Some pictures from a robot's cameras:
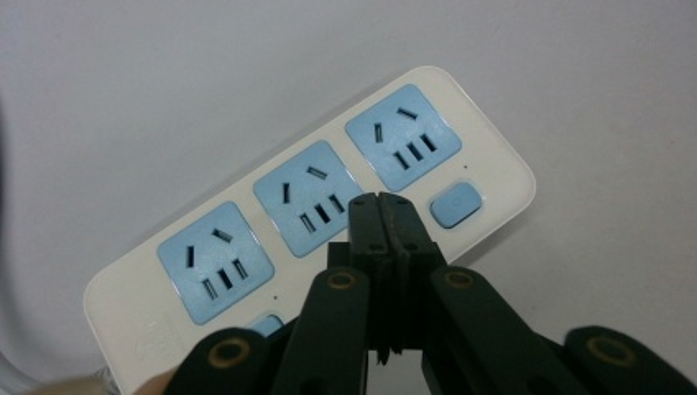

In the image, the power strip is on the left.
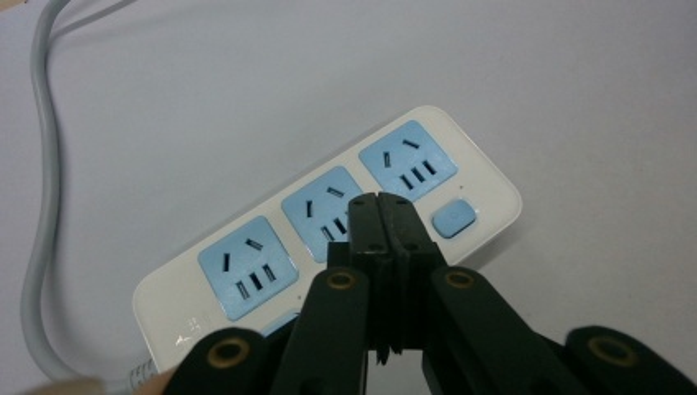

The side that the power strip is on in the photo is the left.
